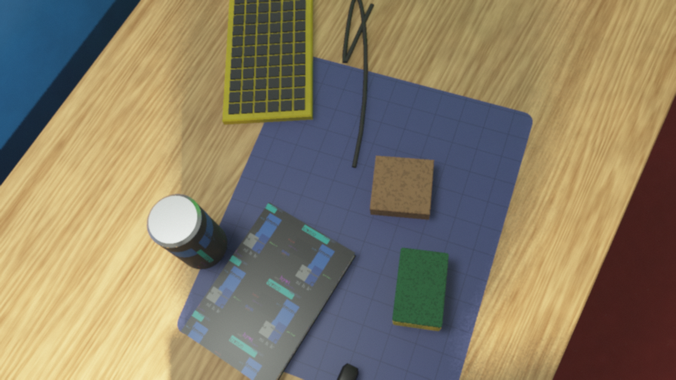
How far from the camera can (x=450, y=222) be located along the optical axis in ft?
2.620

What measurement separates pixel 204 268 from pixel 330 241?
6.70 inches

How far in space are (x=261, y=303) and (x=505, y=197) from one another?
348mm

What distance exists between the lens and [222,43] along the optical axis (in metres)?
0.932

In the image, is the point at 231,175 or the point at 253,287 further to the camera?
the point at 231,175

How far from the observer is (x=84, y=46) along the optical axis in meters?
1.062

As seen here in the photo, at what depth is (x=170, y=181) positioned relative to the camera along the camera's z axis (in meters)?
0.860

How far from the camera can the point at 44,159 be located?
892mm

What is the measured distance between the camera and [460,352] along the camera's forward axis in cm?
74.1

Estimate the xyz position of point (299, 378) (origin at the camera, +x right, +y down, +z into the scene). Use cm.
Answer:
(-4.7, 23.3, 75.0)

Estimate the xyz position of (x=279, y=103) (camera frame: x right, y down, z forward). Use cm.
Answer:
(-8.4, -12.4, 86.9)

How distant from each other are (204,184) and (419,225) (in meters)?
0.305

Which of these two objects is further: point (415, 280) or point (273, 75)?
point (273, 75)

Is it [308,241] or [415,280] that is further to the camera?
[308,241]

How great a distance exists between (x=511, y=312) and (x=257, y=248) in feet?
1.087

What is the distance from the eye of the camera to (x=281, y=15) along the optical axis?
921mm

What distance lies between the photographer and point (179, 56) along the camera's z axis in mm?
931
